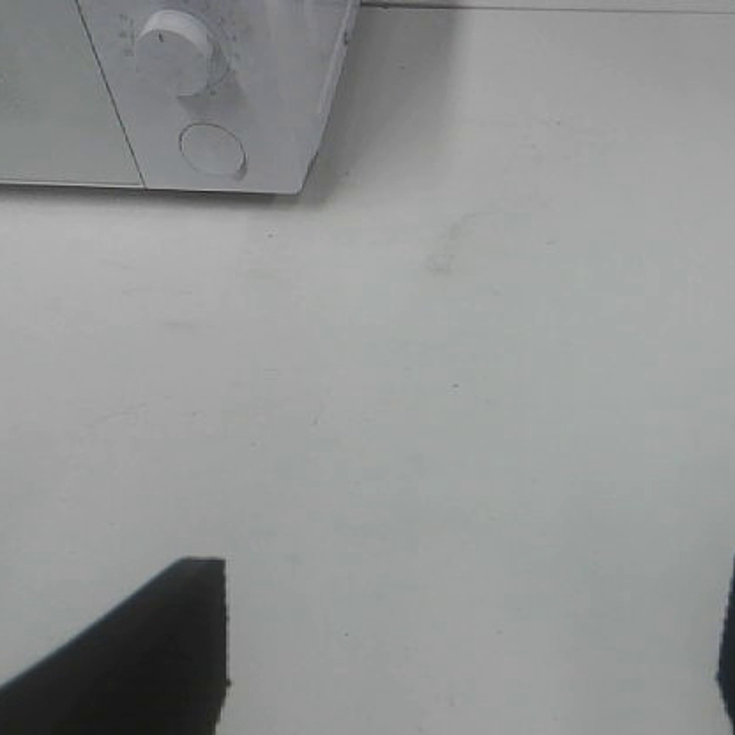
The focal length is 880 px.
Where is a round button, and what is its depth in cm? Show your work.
Location: (214, 151)
Edges: (181, 150), (242, 150)
Size in pixels = 242 - 181 = 61 px
True size: about 3.5 cm
Distance = focal length * true size / size in pixels = 880 * 3.5 / 61 = 50.5 cm
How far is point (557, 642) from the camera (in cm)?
35.7
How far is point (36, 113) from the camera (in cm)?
48.2
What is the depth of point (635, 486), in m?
0.403
